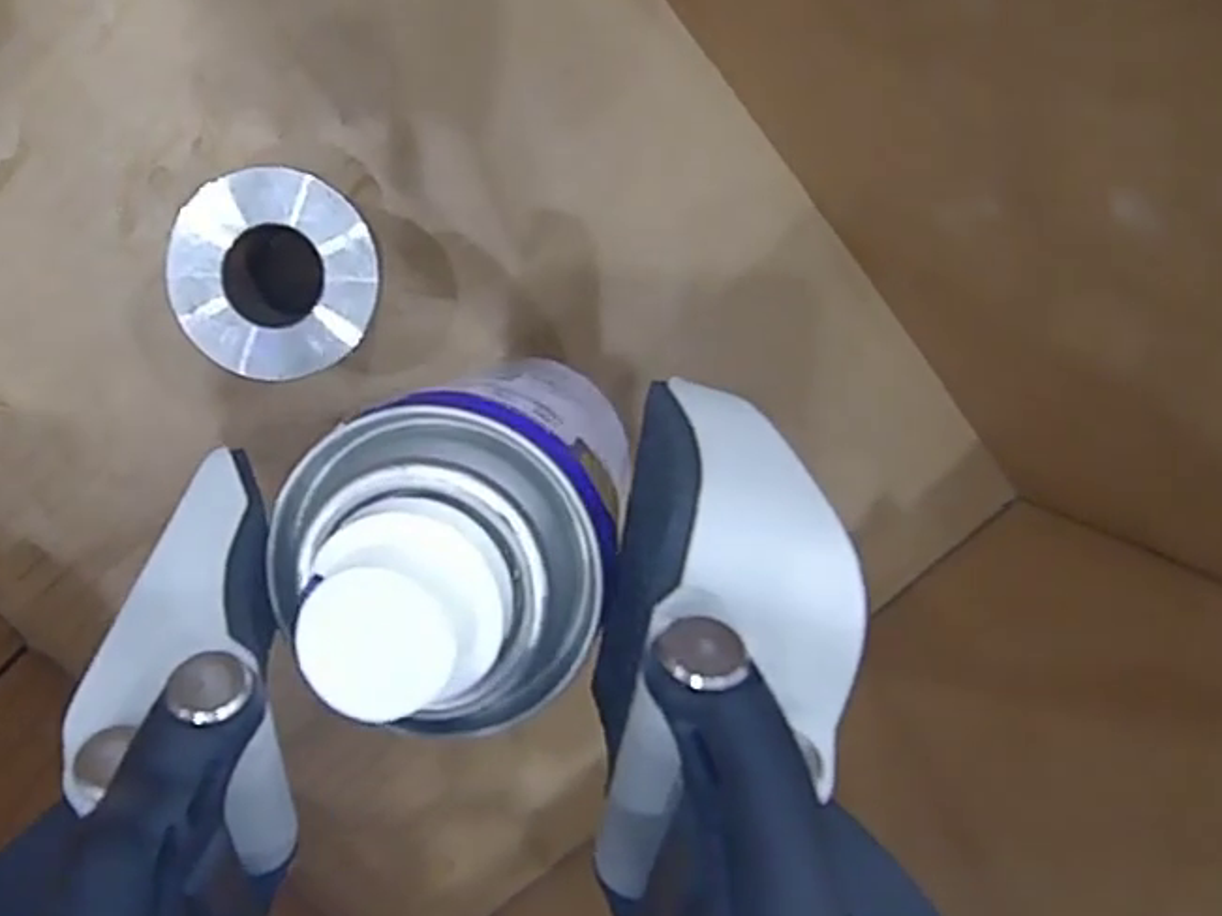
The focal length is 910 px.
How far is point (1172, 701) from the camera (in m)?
0.167
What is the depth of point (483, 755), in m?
0.244
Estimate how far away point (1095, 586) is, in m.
0.201
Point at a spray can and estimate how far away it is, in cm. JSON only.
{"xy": [447, 530], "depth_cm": 9.8}
